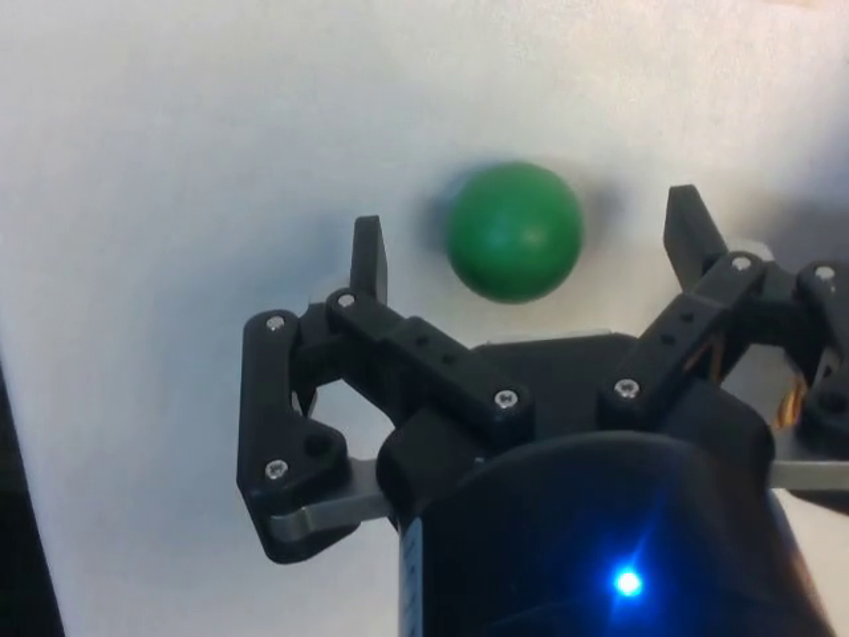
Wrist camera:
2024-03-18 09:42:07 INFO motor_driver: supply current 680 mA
how far away is the ball near (516,231) from the camera in this shot 9.2 inches
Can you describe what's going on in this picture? A black robotic gripper with its two fingers open is positioned near a shiny green ball on a white surface. A bright blue light glows on the gripper's body, and silver screws are visible at its joints.
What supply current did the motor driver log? The motor driver logged a supply current of 680 mA.
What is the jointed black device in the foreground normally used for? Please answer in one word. Gripping
Ignore everything else; how wide is the ball near (516,231)? 1.7 inches
